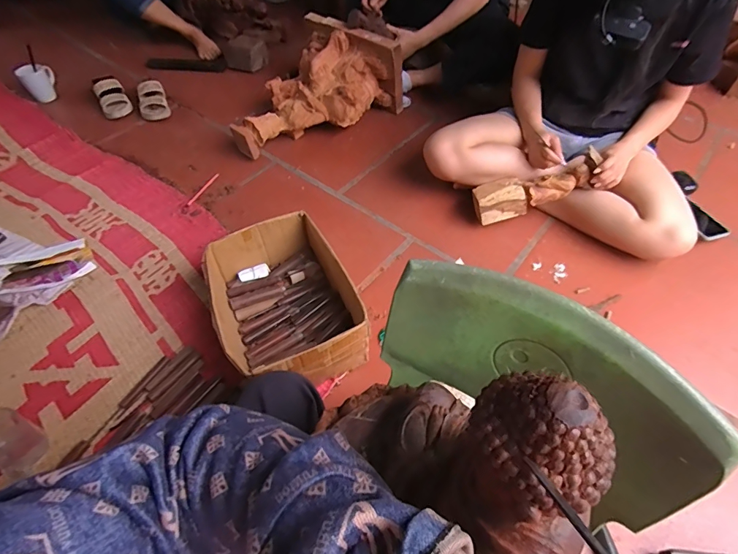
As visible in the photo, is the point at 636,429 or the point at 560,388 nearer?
the point at 560,388

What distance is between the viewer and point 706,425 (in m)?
0.292

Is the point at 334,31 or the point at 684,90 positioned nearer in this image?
the point at 684,90

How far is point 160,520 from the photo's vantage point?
21.1 centimetres

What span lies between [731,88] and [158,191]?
1.791 m

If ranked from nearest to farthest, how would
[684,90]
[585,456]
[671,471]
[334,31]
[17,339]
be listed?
1. [585,456]
2. [671,471]
3. [17,339]
4. [684,90]
5. [334,31]

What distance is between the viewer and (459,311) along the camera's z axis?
0.382 m

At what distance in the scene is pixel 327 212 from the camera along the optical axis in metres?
1.077

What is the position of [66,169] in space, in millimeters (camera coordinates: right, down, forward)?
(-853, -304, 1154)

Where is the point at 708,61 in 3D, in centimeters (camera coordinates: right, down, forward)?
(74.7, -47.5, 90.1)

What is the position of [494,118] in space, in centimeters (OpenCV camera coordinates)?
(32.3, -40.8, 105.5)

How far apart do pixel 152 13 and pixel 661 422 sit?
1.823m

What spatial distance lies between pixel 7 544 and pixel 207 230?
3.038 feet

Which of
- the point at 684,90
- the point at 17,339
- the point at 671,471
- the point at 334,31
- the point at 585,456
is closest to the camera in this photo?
the point at 585,456

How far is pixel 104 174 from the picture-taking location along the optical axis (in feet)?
3.802

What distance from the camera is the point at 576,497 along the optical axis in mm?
150

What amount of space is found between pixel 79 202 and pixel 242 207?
1.437 ft

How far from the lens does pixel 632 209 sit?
900 millimetres

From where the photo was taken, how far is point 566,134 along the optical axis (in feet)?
3.440

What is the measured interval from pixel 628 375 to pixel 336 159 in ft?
3.515

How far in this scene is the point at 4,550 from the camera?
17.4 centimetres

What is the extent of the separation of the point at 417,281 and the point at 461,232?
70.2 cm
